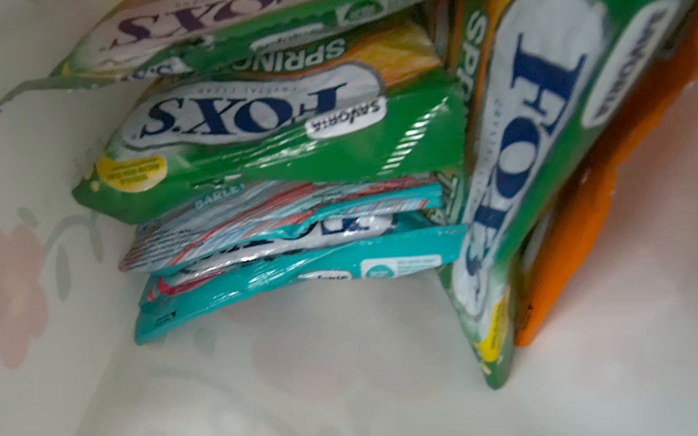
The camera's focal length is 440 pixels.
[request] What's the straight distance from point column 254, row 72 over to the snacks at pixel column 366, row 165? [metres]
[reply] 0.047 metres
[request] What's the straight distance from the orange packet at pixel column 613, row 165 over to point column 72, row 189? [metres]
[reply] 0.161 metres
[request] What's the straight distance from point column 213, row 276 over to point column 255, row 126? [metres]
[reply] 0.060 metres
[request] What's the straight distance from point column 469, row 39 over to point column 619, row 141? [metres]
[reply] 0.045 metres
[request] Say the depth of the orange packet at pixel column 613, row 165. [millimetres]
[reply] 133 millimetres
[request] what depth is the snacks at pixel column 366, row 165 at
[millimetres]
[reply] 143 millimetres
